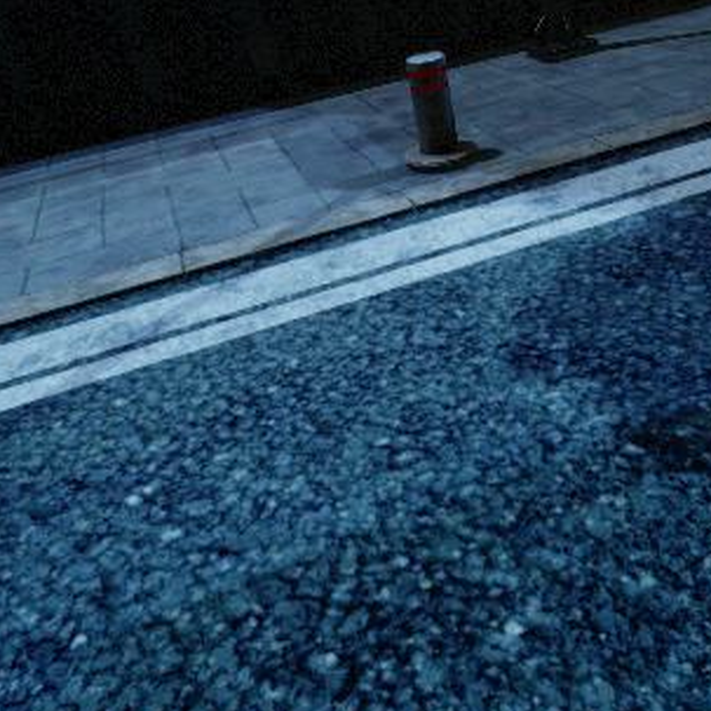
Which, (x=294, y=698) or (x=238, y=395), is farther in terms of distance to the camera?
(x=238, y=395)

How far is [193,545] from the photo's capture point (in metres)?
2.27

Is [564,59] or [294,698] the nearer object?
[294,698]

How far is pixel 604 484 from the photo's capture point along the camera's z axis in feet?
6.73

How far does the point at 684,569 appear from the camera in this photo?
1733 mm

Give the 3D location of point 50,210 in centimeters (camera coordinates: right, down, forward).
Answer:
(-195, -94, 547)

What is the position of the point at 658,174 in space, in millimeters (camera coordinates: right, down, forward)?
(1633, -965, 3881)

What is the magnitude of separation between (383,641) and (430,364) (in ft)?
4.01

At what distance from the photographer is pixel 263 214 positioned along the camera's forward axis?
4568 mm

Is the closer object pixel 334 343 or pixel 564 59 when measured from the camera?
pixel 334 343

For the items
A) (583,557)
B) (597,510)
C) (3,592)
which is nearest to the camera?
(583,557)

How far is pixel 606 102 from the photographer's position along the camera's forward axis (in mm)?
5156

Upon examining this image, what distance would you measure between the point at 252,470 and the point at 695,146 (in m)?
3.27

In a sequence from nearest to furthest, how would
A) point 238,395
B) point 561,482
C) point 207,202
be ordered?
point 561,482 → point 238,395 → point 207,202

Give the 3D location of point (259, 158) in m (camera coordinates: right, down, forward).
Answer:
(-0.62, -1.37, 5.59)

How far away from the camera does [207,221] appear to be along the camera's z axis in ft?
15.3

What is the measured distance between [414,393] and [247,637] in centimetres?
106

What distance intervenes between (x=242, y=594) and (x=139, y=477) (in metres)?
0.74

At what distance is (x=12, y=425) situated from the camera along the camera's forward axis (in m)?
3.11

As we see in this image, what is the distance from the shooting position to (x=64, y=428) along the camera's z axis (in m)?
3.01

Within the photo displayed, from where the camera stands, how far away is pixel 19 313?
399 centimetres

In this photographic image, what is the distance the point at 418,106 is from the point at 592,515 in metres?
3.20

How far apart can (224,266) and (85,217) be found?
157 centimetres
